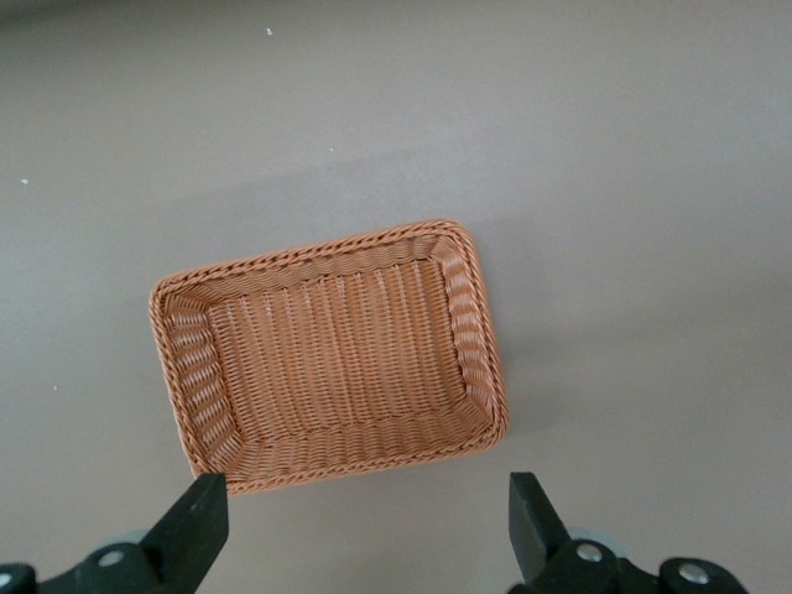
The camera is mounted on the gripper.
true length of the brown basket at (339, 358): 13 inches
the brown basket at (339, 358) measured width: 9 inches
